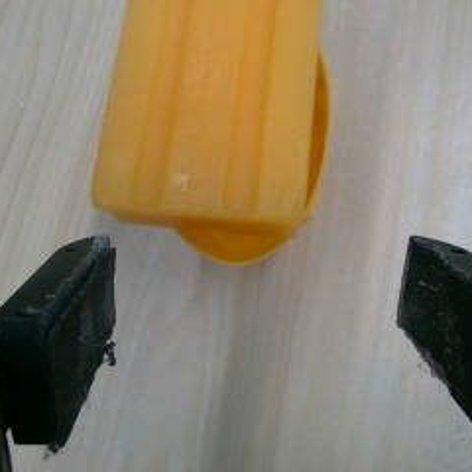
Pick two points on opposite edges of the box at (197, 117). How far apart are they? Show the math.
Real size ≈ 8.1 cm
Opposite edges: (108, 102), (327, 141)
Size in the image = √((327 - 108)² + (141 - 102)²) = 222 px
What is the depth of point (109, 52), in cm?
25.5
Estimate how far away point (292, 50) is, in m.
0.139
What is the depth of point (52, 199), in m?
0.240
